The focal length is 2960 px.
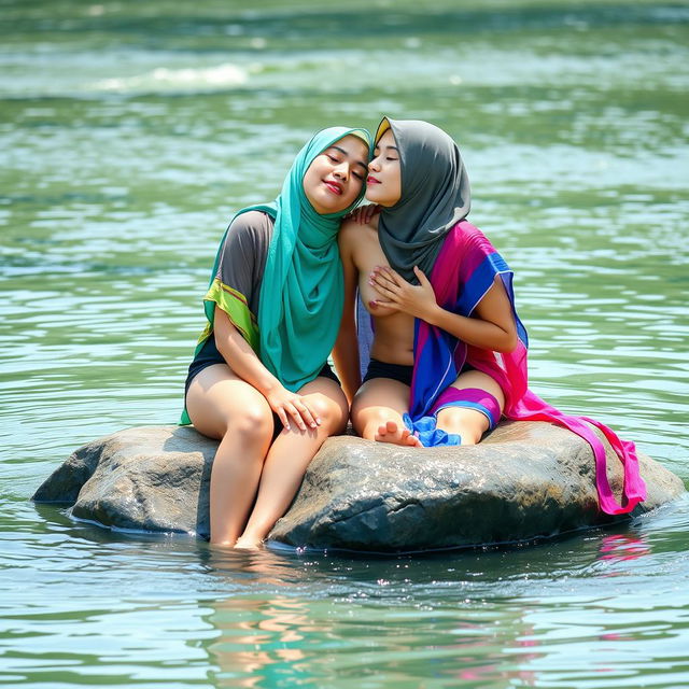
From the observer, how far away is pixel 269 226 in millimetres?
13187

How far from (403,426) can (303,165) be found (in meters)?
1.51

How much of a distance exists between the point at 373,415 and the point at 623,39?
5002cm

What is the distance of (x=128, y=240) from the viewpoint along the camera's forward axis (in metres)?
26.4

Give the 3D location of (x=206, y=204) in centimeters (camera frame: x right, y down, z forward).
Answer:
(-138, -140, 2956)

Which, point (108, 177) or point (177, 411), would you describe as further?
point (108, 177)

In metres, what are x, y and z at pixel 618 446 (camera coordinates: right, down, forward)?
(1.23, 0.46, 13.24)

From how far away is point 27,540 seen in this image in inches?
487

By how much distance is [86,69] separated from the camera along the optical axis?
54.7 m

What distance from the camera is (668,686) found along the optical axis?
30.9ft

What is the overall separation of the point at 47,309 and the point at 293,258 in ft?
28.5

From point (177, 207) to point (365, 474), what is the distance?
1789 centimetres

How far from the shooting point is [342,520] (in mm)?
11687

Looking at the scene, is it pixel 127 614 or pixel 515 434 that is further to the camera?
pixel 515 434

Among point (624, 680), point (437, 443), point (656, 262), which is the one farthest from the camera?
point (656, 262)

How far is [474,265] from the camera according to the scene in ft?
42.8

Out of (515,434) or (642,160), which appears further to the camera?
(642,160)

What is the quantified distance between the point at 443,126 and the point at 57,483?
25.2 meters

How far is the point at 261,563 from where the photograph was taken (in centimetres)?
1166

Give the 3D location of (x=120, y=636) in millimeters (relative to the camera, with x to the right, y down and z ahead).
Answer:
(-775, 1009, 10211)

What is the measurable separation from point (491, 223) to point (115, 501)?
47.8ft

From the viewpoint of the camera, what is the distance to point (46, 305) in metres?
21.8

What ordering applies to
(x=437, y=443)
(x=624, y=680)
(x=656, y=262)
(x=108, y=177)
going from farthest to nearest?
(x=108, y=177)
(x=656, y=262)
(x=437, y=443)
(x=624, y=680)
